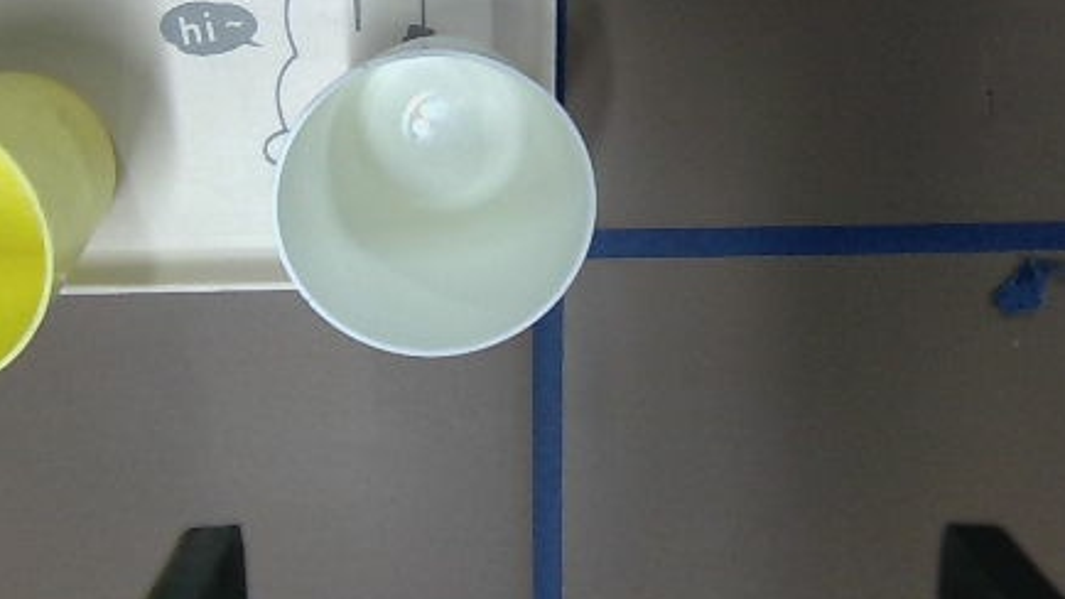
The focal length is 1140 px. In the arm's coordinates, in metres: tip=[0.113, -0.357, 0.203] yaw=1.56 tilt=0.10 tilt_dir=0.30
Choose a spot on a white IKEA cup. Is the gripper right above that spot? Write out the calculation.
White IKEA cup: at (435, 195)
Where the gripper would land: (551, 268)
Offset right in the picture: about -0.032 m
Offset up in the picture: about 0.000 m
Picture right, in the arm's axes = (cos(yaw), sin(yaw)) = (cos(1.56), sin(1.56)) = (0.011, 1.000)
Picture up, in the arm's axes = (-sin(yaw), cos(yaw)) = (-1.000, 0.011)
Move = offset right * picture right + offset up * picture up = -0.032 * (0.011, 1.000) + 0.000 * (-1.000, 0.011) = (0.000, -0.032) m
New position = tip + move = (0.113, -0.357) + (0.000, -0.032) = (0.113, -0.389) m
Distance to move = sqrt(0.000^2 + (-0.032)^2) = 0.032 m
Lined up (within 0.02 m)? 0.032 >= 0.02, so no
